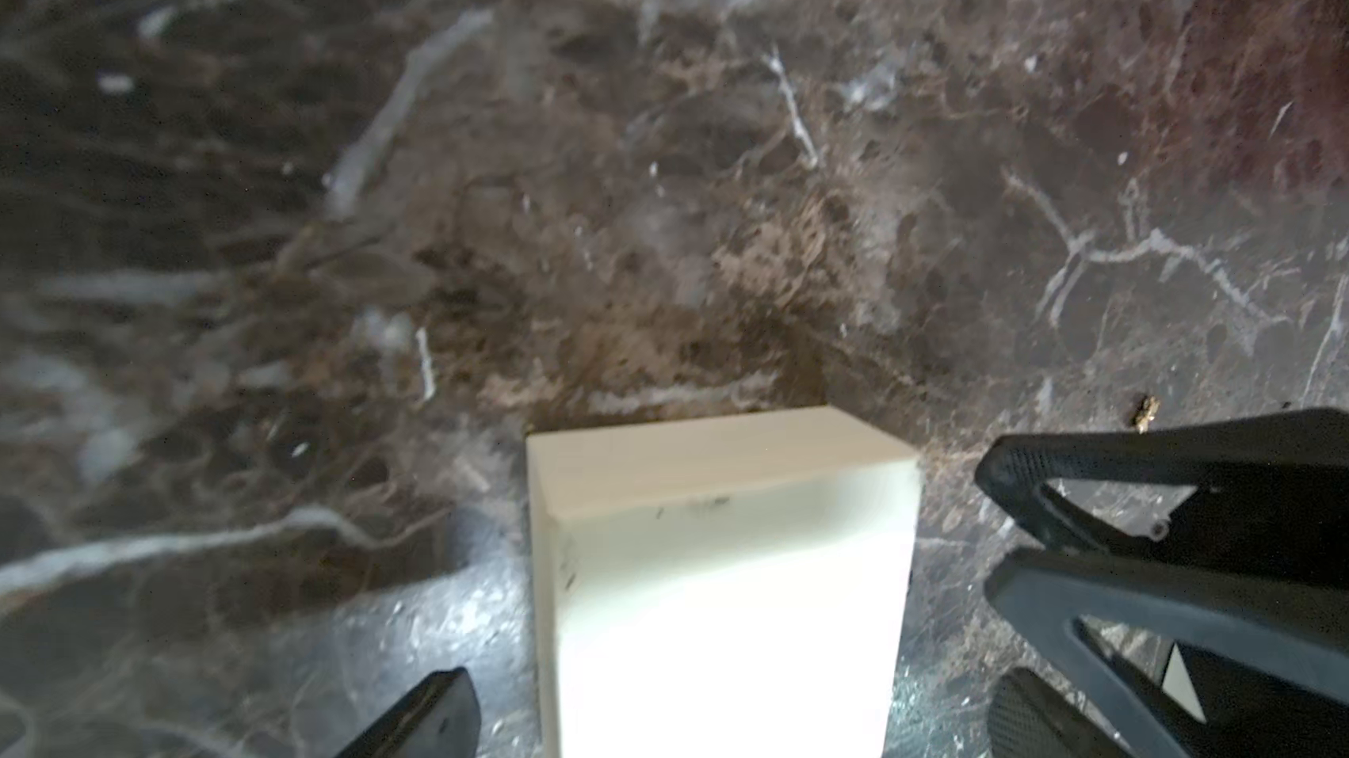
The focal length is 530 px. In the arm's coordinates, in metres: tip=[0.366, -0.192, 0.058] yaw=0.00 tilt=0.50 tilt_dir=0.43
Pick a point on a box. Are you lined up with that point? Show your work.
Box: at (716, 622)
Spot straight below the gripper: (707, 665)
Gap right in the picture ≈ 0.002 m
Gap up in the picture ≈ 0.008 m
Picture right, in the arm's axes = (cos(yaw), sin(yaw)) = (cos(0.00), sin(0.00)) = (1.000, 0.000)
Picture up, in the arm's axes = (-sin(yaw), cos(yaw)) = (0.000, 1.000)
Move = gap right * picture right + gap up * picture up = 0.002 * (1.000, 0.000) + 0.008 * (0.000, 1.000) = (0.002, 0.008) m
Goal = tip + move = (0.366, -0.192) + (0.002, 0.008) = (0.368, -0.184) m
Length of the move = sqrt(0.002^2 + 0.008^2) = 0.008 m
Lined up (within 0.02 m)? 0.008 < 0.02, so yes
